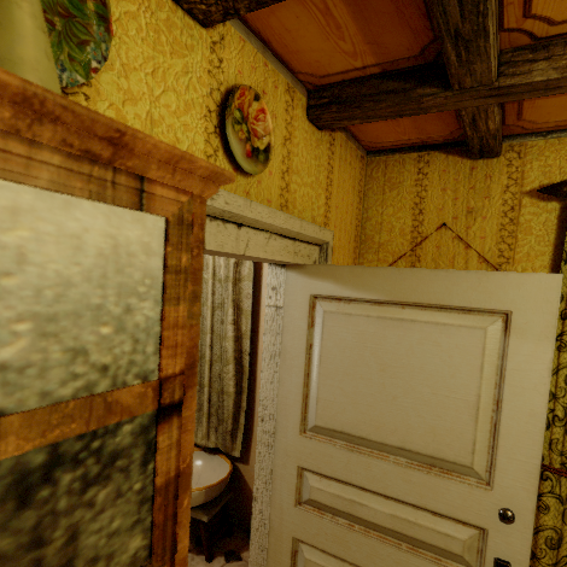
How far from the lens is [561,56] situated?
138cm

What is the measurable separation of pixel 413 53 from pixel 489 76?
29cm

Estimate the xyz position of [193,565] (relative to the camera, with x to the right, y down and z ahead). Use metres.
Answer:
(-0.63, 1.99, 2.59)

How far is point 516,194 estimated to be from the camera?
218 centimetres

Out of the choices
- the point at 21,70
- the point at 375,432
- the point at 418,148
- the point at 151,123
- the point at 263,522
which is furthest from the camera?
the point at 418,148

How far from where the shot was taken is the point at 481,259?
2.25 meters

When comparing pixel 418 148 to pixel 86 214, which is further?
pixel 418 148

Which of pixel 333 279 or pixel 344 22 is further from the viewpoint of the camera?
pixel 333 279

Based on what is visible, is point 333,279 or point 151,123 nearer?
point 151,123

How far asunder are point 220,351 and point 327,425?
5.00ft

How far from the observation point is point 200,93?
1.26m

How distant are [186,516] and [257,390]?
2.42 m

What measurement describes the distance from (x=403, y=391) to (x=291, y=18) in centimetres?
146

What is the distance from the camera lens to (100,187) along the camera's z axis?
0.46 metres

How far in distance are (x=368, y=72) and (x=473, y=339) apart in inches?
46.3

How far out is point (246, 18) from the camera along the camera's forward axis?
4.57ft

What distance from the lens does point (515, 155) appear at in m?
2.20

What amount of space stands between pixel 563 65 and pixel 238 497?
3.30m

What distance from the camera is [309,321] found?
1846 mm

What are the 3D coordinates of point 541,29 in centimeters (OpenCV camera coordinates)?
(86, -84, 135)

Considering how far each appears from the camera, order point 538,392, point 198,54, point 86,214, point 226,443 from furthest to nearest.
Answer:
point 226,443 → point 538,392 → point 198,54 → point 86,214

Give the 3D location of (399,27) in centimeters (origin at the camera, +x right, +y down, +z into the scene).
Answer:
(40, -87, 138)

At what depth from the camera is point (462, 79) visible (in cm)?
146
